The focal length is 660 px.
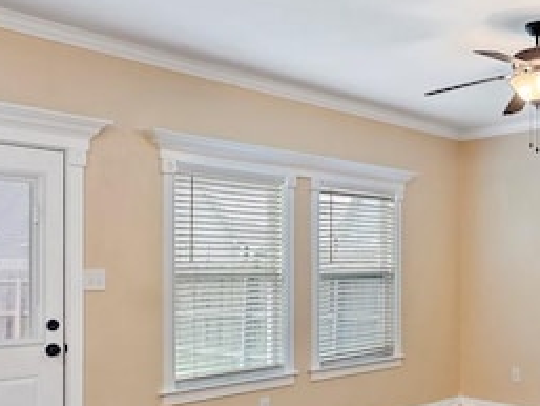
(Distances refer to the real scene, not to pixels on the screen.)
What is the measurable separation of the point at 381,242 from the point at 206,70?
6.77ft

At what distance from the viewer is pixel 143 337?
4.27 metres

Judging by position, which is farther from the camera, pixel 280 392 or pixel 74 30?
pixel 280 392

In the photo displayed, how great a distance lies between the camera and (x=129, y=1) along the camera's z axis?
3.65 meters

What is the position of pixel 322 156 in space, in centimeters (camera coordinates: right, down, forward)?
(43, -35, 518)

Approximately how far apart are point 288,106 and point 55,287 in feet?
6.87

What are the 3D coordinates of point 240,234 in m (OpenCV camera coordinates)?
(-0.18, 0.24, 4.79)

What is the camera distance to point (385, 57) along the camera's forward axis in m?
4.23

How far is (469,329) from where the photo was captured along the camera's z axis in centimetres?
607

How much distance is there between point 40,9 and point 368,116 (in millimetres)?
2603

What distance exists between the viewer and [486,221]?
6012mm

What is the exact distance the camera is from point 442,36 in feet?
12.4

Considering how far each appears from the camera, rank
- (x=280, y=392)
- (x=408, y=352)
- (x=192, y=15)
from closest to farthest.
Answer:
(x=192, y=15) → (x=280, y=392) → (x=408, y=352)

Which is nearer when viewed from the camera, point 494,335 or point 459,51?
point 459,51

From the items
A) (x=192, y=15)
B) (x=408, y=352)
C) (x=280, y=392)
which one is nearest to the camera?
(x=192, y=15)

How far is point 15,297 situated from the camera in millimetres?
3860

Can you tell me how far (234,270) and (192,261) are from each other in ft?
1.12

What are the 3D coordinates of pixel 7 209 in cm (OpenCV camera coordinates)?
(-134, 6, 387)

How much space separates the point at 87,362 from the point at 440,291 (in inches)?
130

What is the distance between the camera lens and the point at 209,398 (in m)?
4.49

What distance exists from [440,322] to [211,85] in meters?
3.04

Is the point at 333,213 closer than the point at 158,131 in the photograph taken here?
No

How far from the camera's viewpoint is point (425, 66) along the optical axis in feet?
14.2
